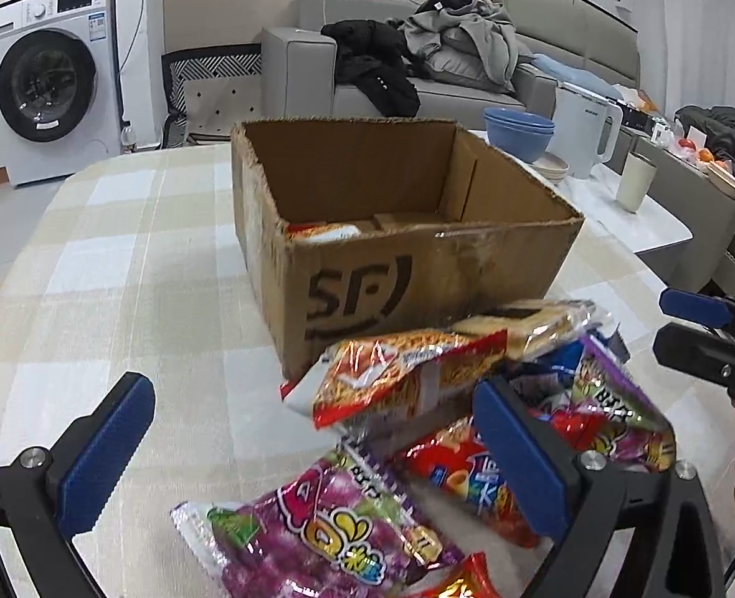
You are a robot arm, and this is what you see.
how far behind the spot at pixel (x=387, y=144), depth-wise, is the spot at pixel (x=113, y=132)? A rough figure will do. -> 109 centimeters
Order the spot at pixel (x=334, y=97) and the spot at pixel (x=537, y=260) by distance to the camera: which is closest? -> The spot at pixel (x=537, y=260)
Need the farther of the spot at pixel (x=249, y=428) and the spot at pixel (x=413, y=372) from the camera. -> The spot at pixel (x=249, y=428)
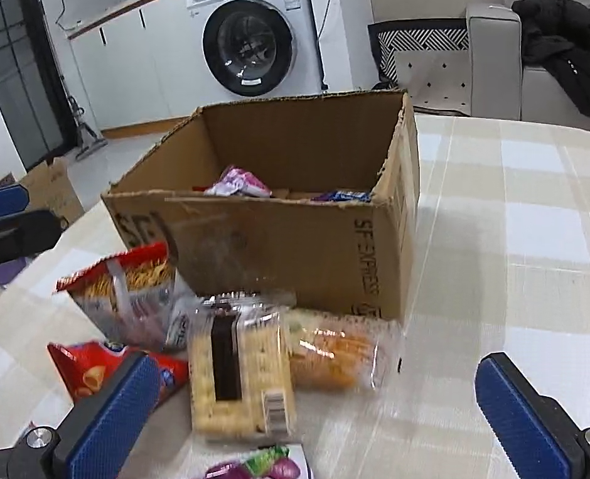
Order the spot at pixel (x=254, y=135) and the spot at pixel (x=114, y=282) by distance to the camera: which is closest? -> The spot at pixel (x=114, y=282)
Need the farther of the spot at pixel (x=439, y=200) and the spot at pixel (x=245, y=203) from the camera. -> The spot at pixel (x=439, y=200)
